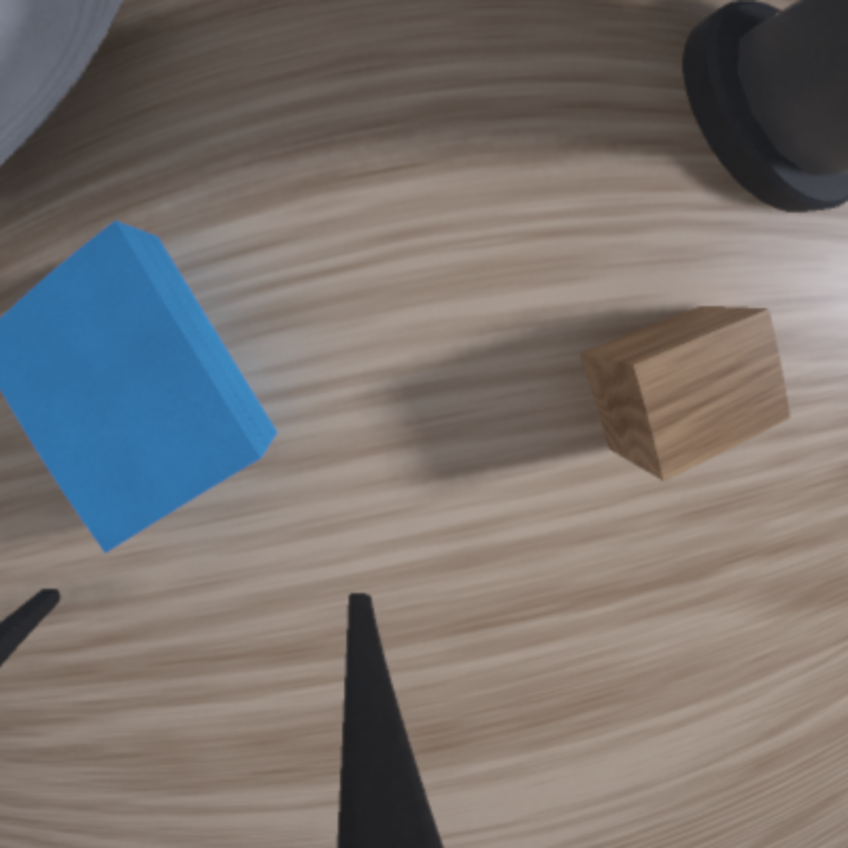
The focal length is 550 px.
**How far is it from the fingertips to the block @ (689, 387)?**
The gap is 15.6 centimeters.

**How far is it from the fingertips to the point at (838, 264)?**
The gap is 28.6 centimeters.

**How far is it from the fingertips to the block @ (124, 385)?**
The gap is 6.3 centimeters.

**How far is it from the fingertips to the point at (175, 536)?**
The gap is 5.0 centimeters.

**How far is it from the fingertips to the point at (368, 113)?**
The gap is 16.2 centimeters.

